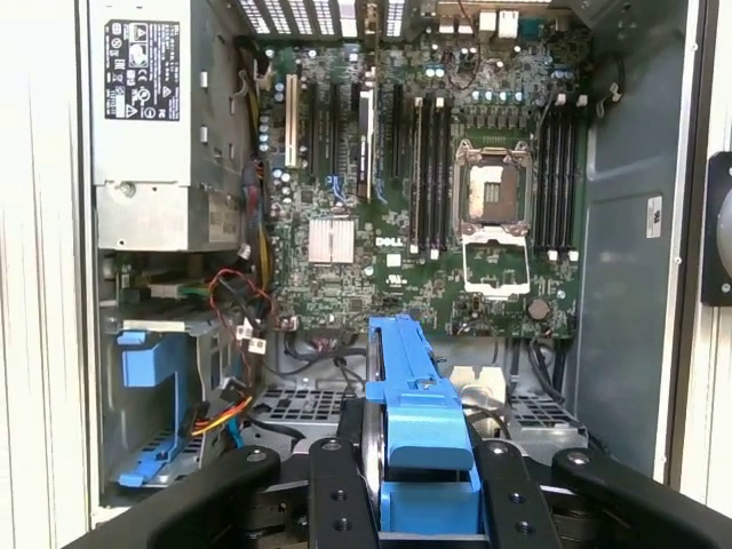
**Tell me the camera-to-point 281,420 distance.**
39.1cm or so.

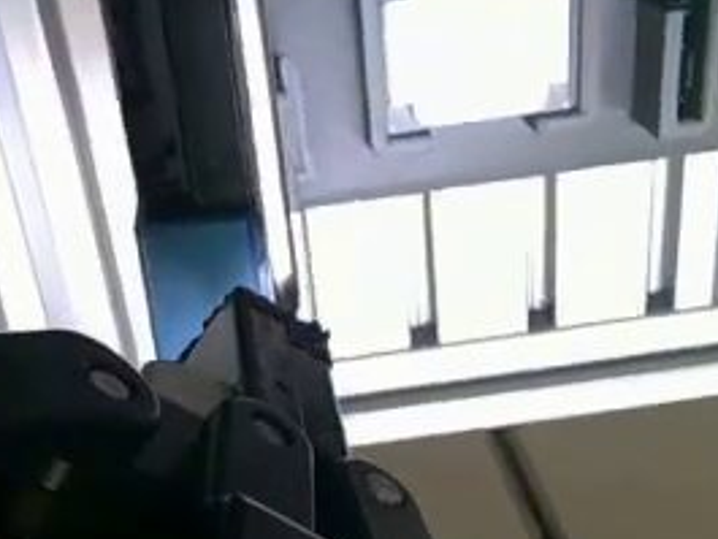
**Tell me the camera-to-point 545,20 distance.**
30.2cm or so.

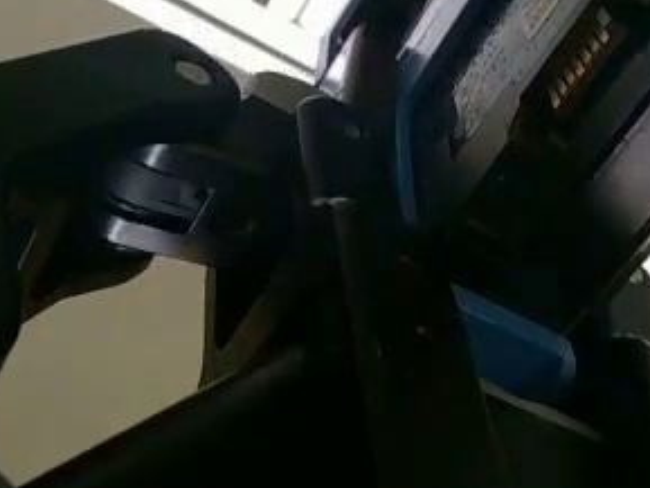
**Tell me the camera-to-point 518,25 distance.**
11.7cm or so.

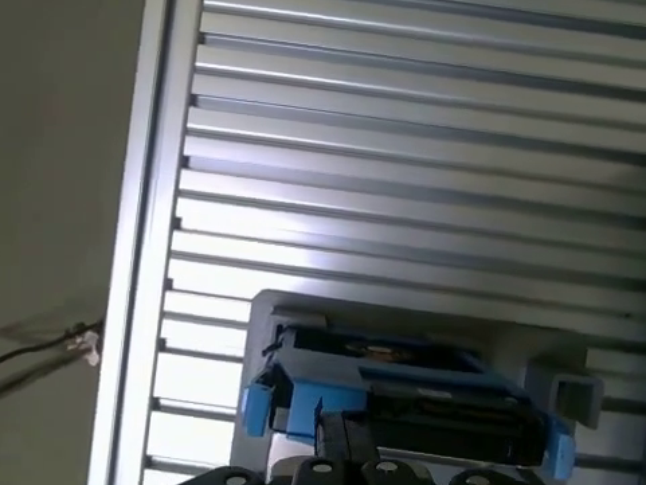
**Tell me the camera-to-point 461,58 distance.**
34.6cm or so.

